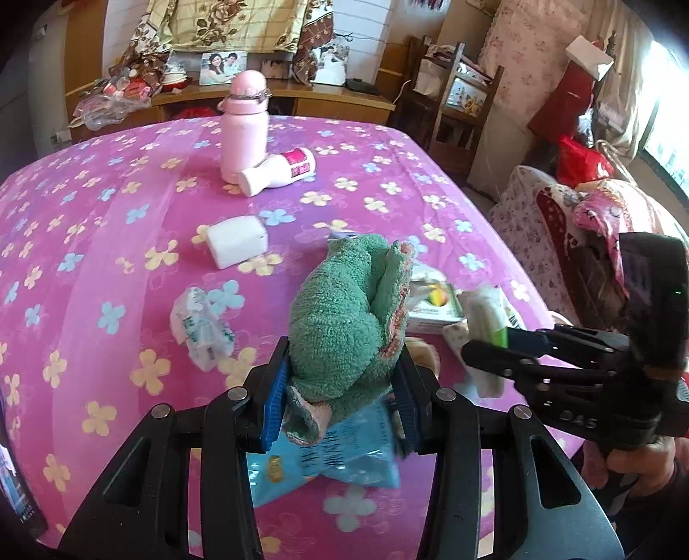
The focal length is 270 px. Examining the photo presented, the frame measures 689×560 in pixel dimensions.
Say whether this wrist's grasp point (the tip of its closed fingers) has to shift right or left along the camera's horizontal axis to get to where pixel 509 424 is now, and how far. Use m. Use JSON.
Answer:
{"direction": "right", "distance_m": 0.052}

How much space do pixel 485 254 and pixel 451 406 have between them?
373 millimetres

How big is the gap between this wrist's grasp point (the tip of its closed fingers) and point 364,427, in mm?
81

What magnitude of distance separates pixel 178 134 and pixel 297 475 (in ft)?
2.16

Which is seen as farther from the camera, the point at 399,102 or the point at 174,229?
the point at 399,102

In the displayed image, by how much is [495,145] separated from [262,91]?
5.492ft

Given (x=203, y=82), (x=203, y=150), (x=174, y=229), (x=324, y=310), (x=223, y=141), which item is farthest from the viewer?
(x=203, y=82)

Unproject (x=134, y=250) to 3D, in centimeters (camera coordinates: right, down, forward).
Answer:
(-24.4, -3.8, 24.2)

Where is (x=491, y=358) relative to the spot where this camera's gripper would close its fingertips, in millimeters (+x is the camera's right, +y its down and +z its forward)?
(95, 13, 13)

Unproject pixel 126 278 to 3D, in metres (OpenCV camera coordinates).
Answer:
(-0.232, -0.004, 0.218)

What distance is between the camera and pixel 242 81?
247 mm

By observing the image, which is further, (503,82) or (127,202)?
(503,82)

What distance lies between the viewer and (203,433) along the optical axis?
5.8 centimetres

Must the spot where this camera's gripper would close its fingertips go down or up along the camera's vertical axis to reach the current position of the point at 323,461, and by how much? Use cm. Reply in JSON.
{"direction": "down", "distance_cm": 8.0}

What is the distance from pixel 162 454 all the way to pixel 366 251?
0.13 m

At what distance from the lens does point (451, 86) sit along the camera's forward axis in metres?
1.04

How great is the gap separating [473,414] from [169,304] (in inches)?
9.99

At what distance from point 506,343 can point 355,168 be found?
406 mm

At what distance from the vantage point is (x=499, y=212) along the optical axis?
0.96m

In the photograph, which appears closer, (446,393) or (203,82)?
(446,393)

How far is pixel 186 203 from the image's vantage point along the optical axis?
310 millimetres

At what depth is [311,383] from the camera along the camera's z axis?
0.10 meters

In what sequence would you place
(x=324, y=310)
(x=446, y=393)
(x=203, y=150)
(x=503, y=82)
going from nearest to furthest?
(x=446, y=393) < (x=324, y=310) < (x=203, y=150) < (x=503, y=82)

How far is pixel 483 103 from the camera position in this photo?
114.6 centimetres

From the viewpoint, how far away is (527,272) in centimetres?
83.3

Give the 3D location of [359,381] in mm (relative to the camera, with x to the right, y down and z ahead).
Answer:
(7, 41, 104)

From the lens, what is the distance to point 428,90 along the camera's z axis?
3.861ft
